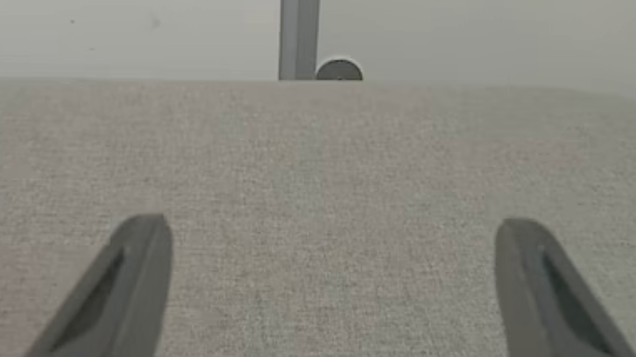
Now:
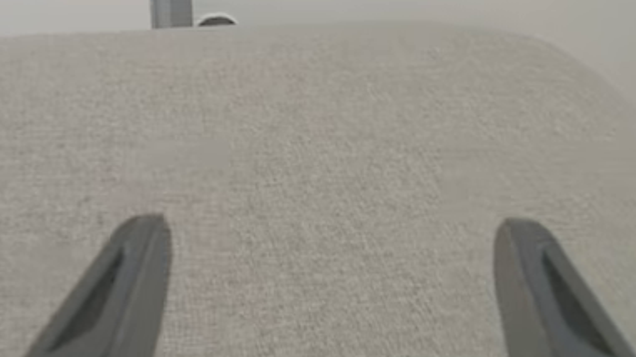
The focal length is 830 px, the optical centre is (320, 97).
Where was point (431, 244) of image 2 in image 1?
hidden
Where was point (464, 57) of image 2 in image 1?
[617, 136]
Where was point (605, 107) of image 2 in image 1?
out of view
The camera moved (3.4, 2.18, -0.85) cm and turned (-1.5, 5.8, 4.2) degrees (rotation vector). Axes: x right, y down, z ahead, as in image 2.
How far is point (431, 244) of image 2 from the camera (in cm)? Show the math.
Match in image 1: hidden, so can't triangulate
Depth by eye ≈ 31.5 cm
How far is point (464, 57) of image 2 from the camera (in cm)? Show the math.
Match in image 1: (617, 136)
Lens distortion: small
Without the rotation = (617, 136) rotated by (1.5, -5.8, -4.2) degrees = (526, 95)
Disparity in x = 526 − 464 = 62 px
Pixels from centre = 526 − 320 = 206 px
Depth = (focal length × move right − pixels from centre × move ahead) ÷ disparity = (830 × 3.4 − 206 × (-0.85)) ÷ 62 = (2822 − (-175.1)) ÷ 62 = 2997.1 ÷ 62 = 48.3 cm
